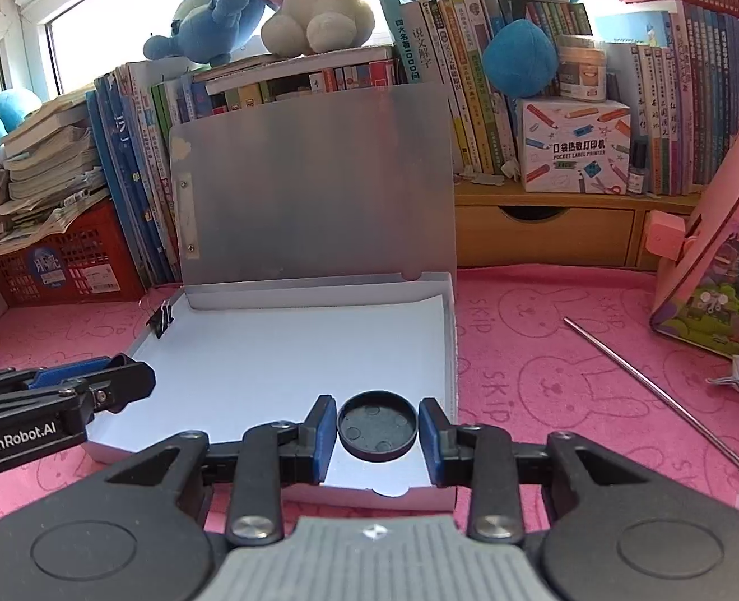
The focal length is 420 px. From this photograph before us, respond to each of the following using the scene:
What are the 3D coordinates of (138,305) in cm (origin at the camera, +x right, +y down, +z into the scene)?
(-30.4, 0.6, 48.9)

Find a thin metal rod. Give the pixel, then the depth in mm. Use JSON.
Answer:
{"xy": [661, 392], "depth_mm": 267}

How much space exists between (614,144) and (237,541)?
1.459 ft

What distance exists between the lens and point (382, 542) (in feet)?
0.174

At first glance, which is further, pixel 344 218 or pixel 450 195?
pixel 344 218

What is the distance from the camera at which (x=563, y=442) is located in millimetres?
83

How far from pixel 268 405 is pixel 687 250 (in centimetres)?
39.5

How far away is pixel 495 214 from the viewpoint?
41.2 centimetres

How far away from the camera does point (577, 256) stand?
16.17 inches

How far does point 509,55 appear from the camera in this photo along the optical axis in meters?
0.336

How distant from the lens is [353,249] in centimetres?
42.2

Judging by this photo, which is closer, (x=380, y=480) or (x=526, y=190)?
(x=380, y=480)

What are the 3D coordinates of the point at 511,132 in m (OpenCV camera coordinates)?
(0.158, -0.188, 0.421)

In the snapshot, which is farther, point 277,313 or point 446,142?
point 277,313

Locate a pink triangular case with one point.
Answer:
(738, 242)

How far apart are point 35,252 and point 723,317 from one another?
0.871m

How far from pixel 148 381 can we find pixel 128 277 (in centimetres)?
36.7

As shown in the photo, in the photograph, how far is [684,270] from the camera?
288 mm

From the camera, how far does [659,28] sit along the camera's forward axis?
284 millimetres

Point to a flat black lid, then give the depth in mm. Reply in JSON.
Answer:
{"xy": [377, 425], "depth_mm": 145}
